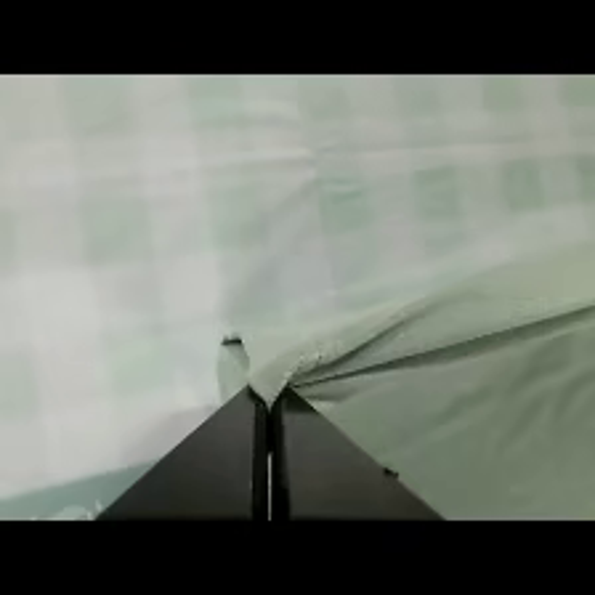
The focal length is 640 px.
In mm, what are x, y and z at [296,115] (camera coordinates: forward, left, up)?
(440, -13, 133)

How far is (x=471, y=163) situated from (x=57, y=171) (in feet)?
0.982

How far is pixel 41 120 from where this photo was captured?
0.381 meters

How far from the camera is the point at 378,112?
0.462 meters

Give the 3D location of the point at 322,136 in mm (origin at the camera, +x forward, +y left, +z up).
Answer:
(445, -32, 120)

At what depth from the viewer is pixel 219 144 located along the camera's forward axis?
0.418m

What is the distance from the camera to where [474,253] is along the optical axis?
47.6cm

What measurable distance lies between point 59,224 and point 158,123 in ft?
0.298

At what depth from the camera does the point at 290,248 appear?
1.400ft

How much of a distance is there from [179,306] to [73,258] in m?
0.069

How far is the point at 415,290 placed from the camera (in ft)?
1.494

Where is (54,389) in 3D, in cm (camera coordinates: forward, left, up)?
(36.6, 12.8, -4.6)

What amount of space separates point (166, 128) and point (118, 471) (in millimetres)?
214

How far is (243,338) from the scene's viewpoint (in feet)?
1.332

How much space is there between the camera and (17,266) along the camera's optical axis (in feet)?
1.202

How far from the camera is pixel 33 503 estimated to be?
35.4cm

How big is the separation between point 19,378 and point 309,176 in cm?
22.6

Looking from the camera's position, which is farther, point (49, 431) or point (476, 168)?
point (476, 168)

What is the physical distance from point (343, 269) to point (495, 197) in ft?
0.472
